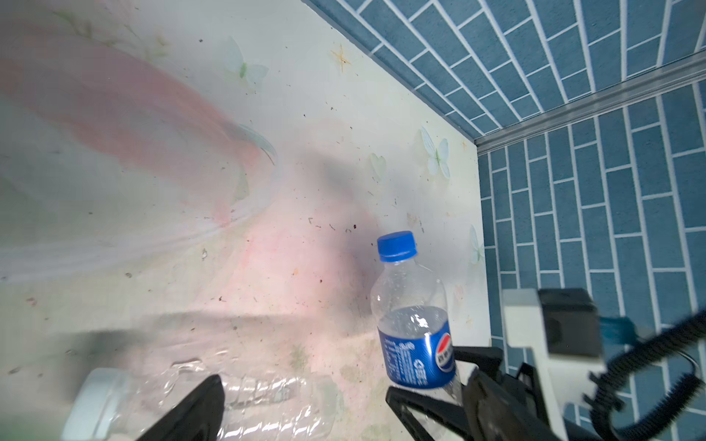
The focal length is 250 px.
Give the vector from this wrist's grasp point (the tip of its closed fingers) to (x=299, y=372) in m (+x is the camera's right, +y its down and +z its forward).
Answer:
(-0.043, 0.070, 0.150)

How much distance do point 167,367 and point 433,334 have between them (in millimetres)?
195

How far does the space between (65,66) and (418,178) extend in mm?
411

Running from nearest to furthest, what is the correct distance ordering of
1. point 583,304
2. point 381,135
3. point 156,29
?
point 583,304 → point 156,29 → point 381,135

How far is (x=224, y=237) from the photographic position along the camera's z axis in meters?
0.211

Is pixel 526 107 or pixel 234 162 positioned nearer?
pixel 234 162

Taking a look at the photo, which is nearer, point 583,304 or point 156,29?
point 583,304

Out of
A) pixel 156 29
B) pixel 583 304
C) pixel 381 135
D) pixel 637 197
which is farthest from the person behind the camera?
pixel 637 197

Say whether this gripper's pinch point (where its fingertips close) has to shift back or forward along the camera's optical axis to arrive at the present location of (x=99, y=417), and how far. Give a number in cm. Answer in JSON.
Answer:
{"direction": "forward", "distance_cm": 3.5}

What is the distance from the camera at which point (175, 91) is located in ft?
0.649

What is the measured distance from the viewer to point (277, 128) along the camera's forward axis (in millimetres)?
255

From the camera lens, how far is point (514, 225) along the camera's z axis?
0.621m

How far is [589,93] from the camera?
507 mm

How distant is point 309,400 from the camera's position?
24.8 cm

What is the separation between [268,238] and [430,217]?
309mm

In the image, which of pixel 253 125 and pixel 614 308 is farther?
pixel 614 308

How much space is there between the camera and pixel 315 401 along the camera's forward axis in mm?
253

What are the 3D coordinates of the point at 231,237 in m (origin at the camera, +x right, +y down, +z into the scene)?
(-0.097, -0.003, 0.215)

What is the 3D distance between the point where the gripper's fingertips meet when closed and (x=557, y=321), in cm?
13.8

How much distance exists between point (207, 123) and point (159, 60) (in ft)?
0.163

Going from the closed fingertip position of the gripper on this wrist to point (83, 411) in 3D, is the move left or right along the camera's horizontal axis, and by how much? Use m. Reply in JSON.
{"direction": "left", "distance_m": 0.133}

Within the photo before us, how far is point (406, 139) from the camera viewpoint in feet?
1.361

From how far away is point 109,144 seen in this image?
169 millimetres

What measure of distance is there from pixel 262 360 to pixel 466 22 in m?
0.487

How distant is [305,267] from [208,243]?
9.5 cm

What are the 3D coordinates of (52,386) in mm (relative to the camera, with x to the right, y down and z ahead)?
(-168, 78, 141)

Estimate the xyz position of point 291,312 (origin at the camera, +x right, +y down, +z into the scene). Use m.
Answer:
(-0.052, 0.066, 0.245)
